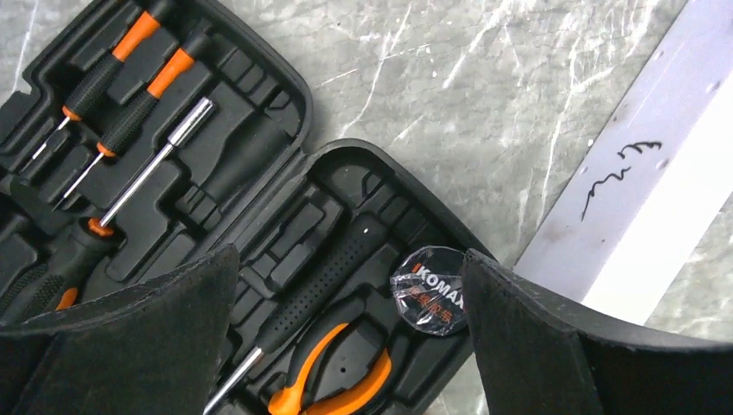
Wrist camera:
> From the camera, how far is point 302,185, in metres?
0.211 metres.
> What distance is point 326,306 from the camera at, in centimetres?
The depth is 22.8 centimetres.
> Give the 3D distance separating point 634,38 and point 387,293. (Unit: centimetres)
Around 22.9 centimetres, point to point.
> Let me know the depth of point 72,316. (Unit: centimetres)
Depth: 7.6 centimetres.
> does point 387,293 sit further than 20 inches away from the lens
no
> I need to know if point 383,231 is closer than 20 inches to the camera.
yes
